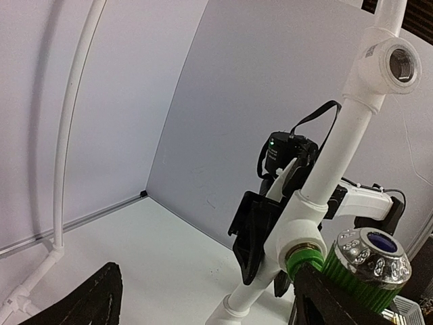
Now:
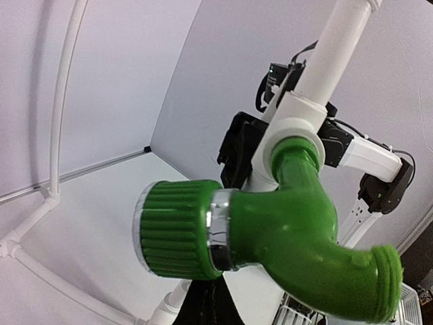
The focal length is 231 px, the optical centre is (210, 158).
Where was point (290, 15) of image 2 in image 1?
[279, 58]
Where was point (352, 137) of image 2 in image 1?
[346, 190]
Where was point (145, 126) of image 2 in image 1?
[141, 172]
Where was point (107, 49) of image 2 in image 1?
[103, 101]
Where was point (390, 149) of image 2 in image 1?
[381, 190]
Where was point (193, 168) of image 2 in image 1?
[190, 211]
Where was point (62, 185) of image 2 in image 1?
[65, 236]
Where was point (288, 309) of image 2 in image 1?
out of view
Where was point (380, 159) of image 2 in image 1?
[372, 202]
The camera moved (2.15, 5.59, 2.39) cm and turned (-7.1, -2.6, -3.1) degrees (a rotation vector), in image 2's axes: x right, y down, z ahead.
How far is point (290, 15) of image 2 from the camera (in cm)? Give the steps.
In image 1: (279, 58)
Lens distortion: too large to triangulate
Depth by eye ≈ 60.2 cm
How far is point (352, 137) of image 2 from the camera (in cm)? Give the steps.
In image 1: (346, 190)
Lens distortion: too large to triangulate
Depth by eye ≈ 29.4 cm
